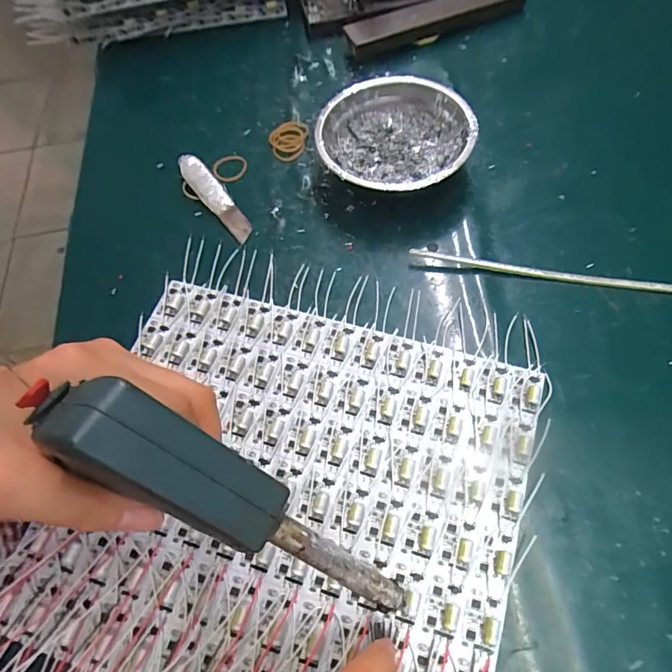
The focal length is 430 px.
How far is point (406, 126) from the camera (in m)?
0.339
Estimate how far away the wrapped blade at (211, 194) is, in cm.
37.2
